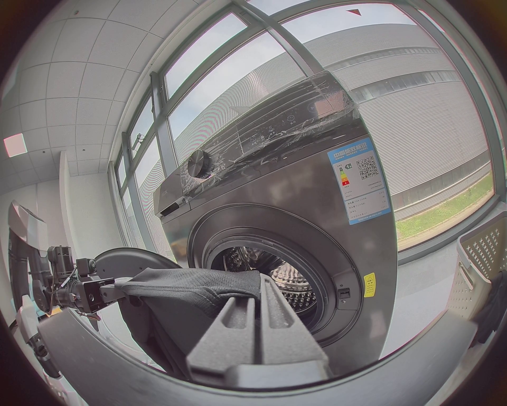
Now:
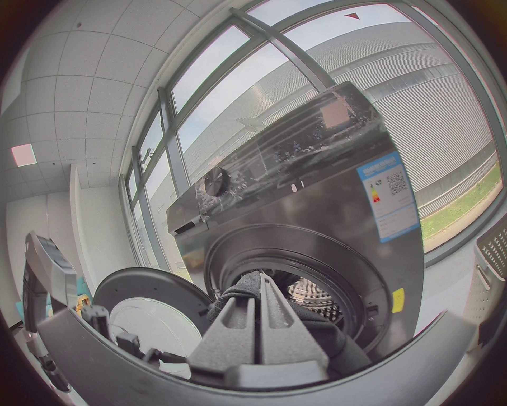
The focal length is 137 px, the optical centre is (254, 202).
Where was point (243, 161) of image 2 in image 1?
[223, 145]
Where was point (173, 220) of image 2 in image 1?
[159, 202]
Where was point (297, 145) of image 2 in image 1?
[272, 130]
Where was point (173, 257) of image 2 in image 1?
[161, 242]
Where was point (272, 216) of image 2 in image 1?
[248, 196]
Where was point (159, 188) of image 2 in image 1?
[149, 175]
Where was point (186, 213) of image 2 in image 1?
[170, 195]
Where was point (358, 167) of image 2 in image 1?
[329, 151]
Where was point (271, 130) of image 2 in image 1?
[250, 115]
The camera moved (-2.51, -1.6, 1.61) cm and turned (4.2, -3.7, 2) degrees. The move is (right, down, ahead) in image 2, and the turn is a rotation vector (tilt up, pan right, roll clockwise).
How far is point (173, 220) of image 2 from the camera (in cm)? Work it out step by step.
Same point in image 1: (159, 202)
Lens distortion: too large to triangulate
Estimated depth: about 39.1 cm
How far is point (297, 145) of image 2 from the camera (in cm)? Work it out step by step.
Same point in image 1: (272, 130)
Lens distortion: too large to triangulate
Estimated depth: about 18.5 cm
